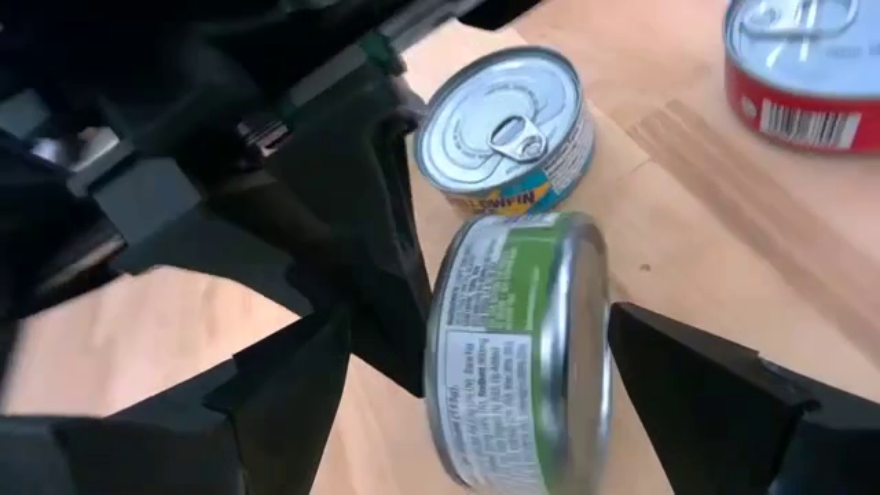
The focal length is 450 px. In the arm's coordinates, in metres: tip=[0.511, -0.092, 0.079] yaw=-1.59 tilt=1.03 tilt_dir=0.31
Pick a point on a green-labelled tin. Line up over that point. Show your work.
Green-labelled tin: at (516, 343)
Going straight down, the gripper lands at: (484, 329)
Gap right in the image: about 0.009 m
Gap up in the image: about -0.007 m
Image right, in the arm's axes = (cos(yaw), sin(yaw)) = (cos(-1.59), sin(-1.59)) = (-0.019, -1.000)
Image up, in the arm's axes = (-sin(yaw), cos(yaw)) = (1.000, -0.019)
Move = gap right * image right + gap up * image up = 0.009 * (-0.019, -1.000) + (-0.007) * (1.000, -0.019) = (-0.007, -0.009) m
New position = tip + move = (0.511, -0.092) + (-0.007, -0.009) = (0.504, -0.101) m
Distance to move = sqrt((-0.007)^2 + (-0.009)^2) = 0.011 m
Lined up to begin with (within 0.02 m)? 0.011 < 0.02, so yes
